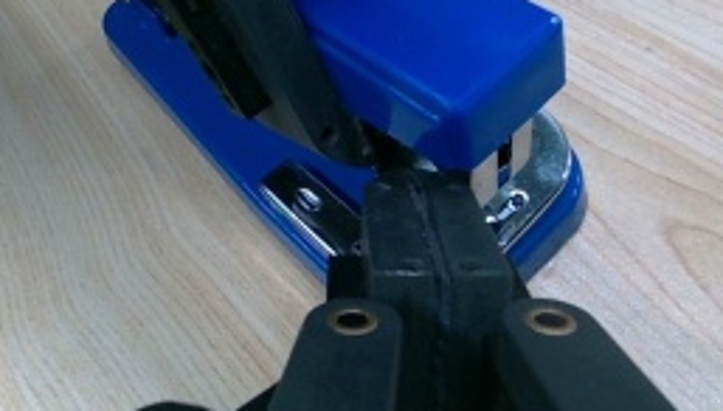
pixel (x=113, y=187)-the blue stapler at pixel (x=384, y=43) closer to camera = the blue stapler at pixel (x=384, y=43)
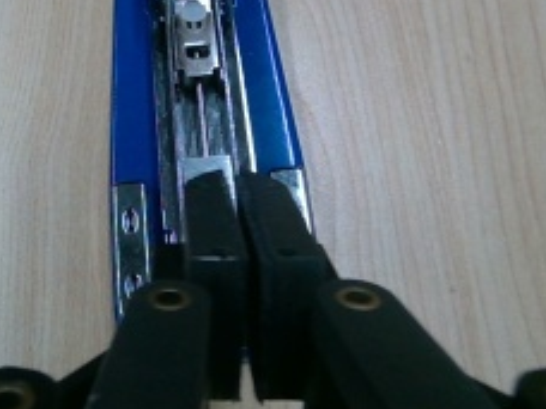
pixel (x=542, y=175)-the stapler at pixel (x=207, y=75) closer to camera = the stapler at pixel (x=207, y=75)
